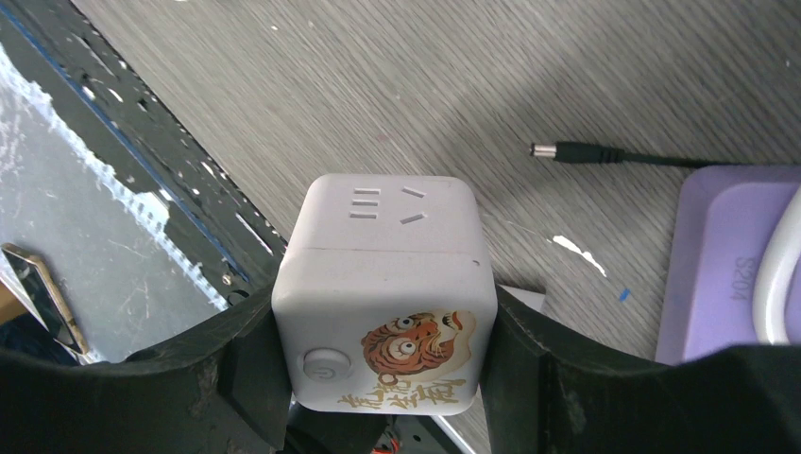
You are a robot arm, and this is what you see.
Using the camera's axis convention (x right, y down, z forward), give the vector in centimeters that goes from the gripper's fingertips to the purple power strip.
(10.4, -1.1, -2.5)
Taking the point where the gripper's fingers meet when closed as the origin, give the x, y, z location of the white cube plug in centimeters along the camera axes, x right, y down, z forward.
(0.1, -0.6, -5.2)
Where would the black barrel connector be in the camera's coordinate system (x right, y down, z forward)? Give x, y, z in centimeters.
(6.7, -3.1, 16.1)
